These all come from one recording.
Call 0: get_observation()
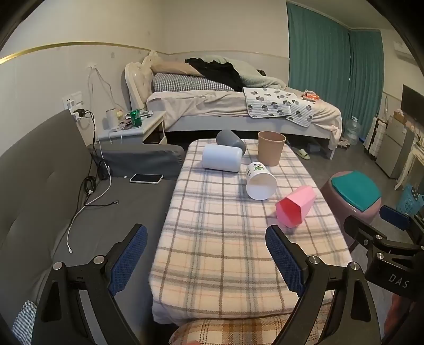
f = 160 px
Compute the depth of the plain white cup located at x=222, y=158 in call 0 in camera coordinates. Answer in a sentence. Judging by eye, the plain white cup located at x=222, y=158 in call 0 is 42.7 centimetres from the camera.
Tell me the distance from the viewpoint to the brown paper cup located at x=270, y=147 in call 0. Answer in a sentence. Along the camera's viewing axis, the brown paper cup located at x=270, y=147 in call 0 is 44.2 centimetres out.
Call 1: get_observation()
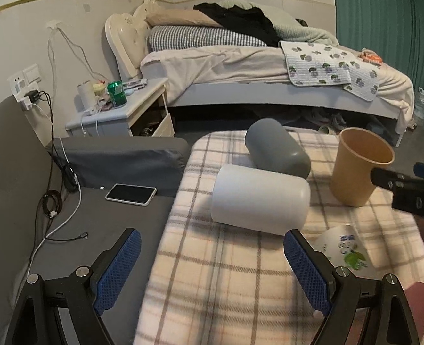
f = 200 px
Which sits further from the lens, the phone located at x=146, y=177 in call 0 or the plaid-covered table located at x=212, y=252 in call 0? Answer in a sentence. Of the two, the plaid-covered table located at x=212, y=252 in call 0 and the phone located at x=146, y=177 in call 0, the farther is the phone.
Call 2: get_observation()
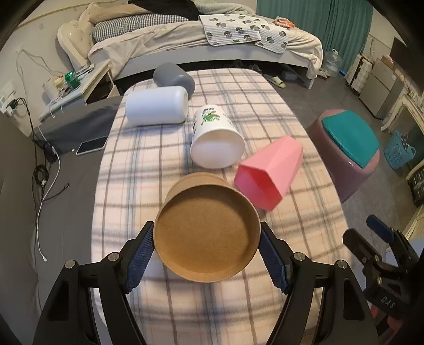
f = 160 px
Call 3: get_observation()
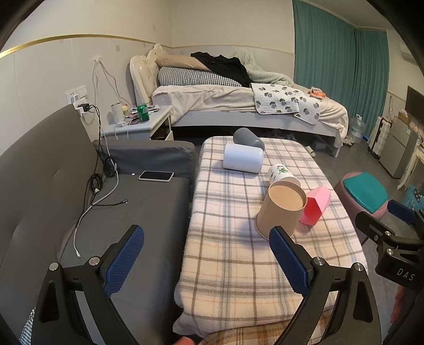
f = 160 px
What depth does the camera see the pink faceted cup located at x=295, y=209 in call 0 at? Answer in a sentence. The pink faceted cup located at x=295, y=209 in call 0 is at a depth of 27.2 centimetres.
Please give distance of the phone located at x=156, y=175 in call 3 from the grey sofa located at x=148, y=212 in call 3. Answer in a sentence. The real-world distance between the phone located at x=156, y=175 in call 3 and the grey sofa located at x=148, y=212 in call 3 is approximately 21.7 centimetres.
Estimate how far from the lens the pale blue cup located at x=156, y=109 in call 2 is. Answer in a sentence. Along the camera's viewing axis, the pale blue cup located at x=156, y=109 in call 2 is 24.2 centimetres out.
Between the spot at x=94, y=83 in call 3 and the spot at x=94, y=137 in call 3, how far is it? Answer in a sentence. The 3D distance between the spot at x=94, y=137 in call 3 and the spot at x=94, y=83 in call 3 comes to 36.1 centimetres.
